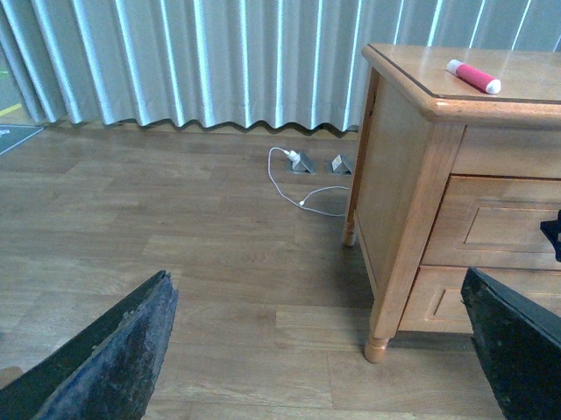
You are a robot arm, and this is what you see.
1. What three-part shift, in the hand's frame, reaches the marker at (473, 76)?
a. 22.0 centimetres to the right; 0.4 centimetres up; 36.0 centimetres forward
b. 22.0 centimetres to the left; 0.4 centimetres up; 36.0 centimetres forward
a. 22.0 centimetres to the right; 0.4 centimetres up; 36.0 centimetres forward
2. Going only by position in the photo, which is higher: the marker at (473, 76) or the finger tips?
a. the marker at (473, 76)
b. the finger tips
a. the marker at (473, 76)
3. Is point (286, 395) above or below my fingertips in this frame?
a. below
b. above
a. below
